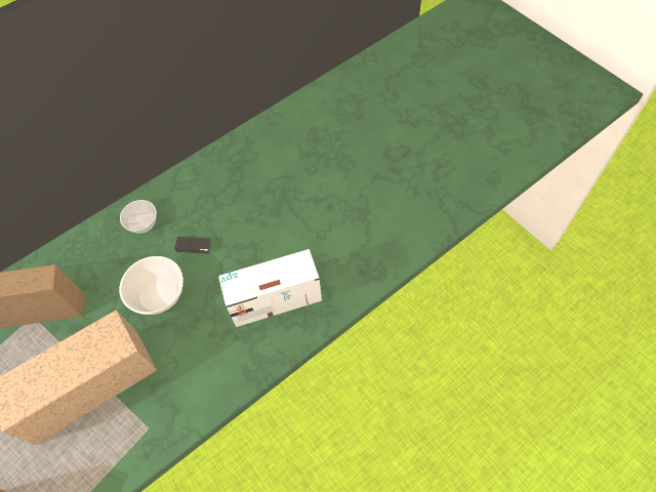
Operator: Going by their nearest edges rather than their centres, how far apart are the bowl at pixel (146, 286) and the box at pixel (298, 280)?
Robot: 7.5 centimeters
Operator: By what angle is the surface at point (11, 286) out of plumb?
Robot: 90°
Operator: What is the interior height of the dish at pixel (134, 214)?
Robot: 2.0 centimeters
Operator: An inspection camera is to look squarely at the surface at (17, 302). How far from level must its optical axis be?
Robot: 0°
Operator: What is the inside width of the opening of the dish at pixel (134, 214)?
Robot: 6.8 centimeters
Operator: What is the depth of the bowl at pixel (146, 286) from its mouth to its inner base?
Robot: 4.0 centimeters
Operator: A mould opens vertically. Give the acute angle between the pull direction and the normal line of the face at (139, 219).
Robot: 0°
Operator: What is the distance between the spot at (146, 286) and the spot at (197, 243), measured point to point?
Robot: 12.3 centimeters
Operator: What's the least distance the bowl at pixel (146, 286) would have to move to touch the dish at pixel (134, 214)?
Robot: 8.1 centimeters
